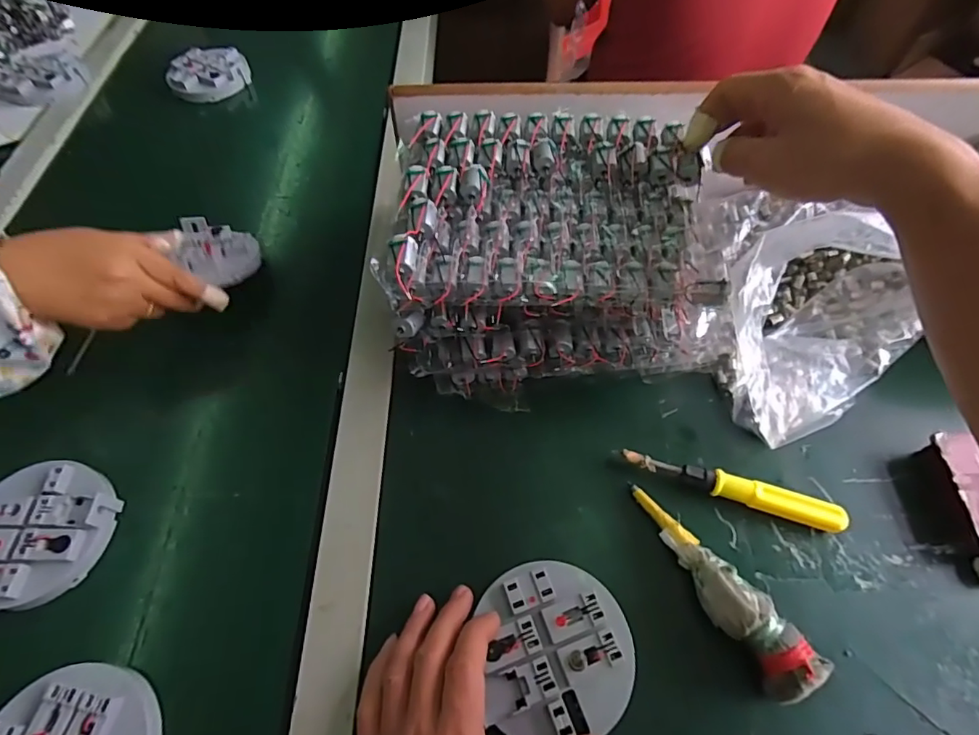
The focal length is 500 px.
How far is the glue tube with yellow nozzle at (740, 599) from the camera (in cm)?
33.9
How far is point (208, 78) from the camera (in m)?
0.678
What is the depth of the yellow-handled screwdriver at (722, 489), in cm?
37.7
